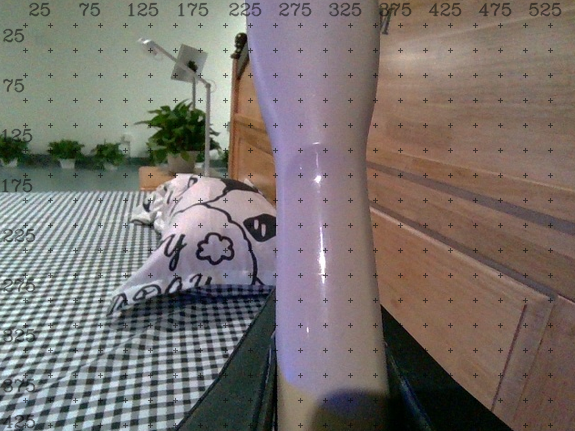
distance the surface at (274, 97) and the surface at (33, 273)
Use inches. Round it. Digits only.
36
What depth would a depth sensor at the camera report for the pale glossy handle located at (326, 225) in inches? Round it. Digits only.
3
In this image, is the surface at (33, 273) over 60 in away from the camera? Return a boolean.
False
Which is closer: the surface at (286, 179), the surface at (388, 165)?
surface at (286, 179)
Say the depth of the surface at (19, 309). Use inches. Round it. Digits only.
26
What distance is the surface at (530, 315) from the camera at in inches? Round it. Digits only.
13
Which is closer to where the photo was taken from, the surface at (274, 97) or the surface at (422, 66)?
surface at (274, 97)
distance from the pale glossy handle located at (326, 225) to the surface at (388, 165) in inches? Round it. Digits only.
20
